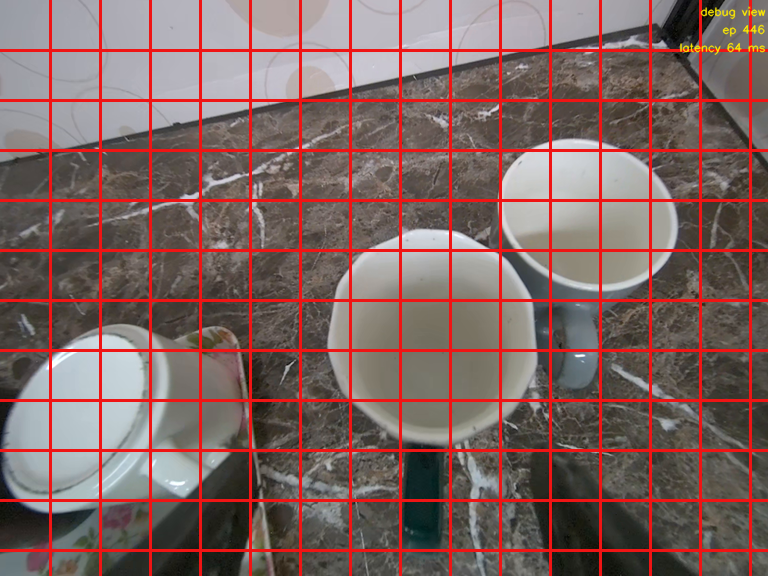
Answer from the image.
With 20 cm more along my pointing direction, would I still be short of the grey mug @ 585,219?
no
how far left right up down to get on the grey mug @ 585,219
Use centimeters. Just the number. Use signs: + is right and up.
11.5, 1.9
